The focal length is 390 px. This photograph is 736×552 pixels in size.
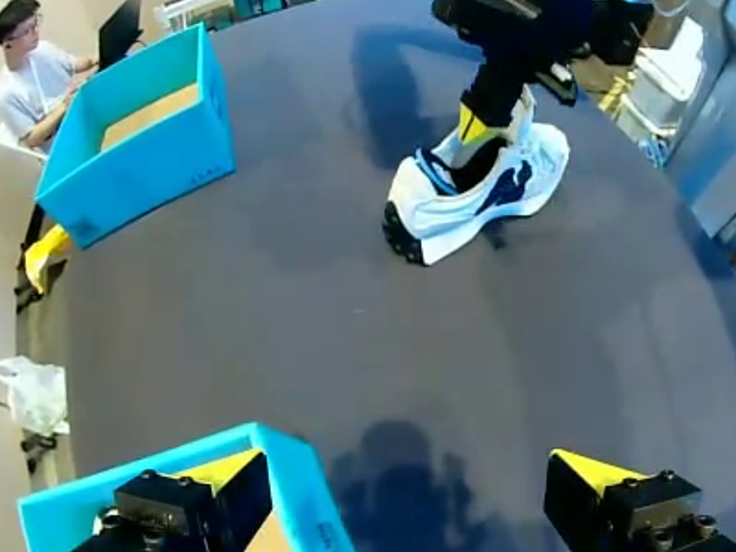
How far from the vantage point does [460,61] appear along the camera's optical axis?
671 mm

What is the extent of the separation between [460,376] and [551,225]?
236 mm

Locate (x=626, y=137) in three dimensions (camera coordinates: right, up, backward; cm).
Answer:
(44.3, 25.8, -54.3)

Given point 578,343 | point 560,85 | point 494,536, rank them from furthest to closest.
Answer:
point 578,343 > point 494,536 > point 560,85

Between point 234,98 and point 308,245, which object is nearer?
point 308,245

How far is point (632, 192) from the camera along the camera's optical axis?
480 millimetres

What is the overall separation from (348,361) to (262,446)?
0.177 meters

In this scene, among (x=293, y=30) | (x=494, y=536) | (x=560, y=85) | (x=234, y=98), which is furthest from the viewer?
(x=293, y=30)

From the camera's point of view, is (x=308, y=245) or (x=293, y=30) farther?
(x=293, y=30)

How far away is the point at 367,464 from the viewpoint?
1.132 feet

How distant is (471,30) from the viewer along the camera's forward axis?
8.32 inches

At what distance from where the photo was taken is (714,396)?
320mm

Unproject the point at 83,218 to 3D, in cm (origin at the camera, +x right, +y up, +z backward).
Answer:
(-44.5, 9.9, -48.3)

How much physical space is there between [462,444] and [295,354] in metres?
0.198

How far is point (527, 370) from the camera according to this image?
0.374 meters

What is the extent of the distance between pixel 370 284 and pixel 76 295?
0.468 meters

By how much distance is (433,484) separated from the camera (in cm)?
32.8

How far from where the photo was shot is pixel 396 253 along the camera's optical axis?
1.496ft

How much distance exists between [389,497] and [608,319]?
316 mm

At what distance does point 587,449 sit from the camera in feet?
1.059

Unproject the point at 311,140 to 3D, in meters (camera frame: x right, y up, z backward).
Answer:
(-0.090, 0.210, -0.576)

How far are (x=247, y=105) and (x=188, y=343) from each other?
0.452m

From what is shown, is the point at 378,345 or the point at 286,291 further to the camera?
the point at 286,291
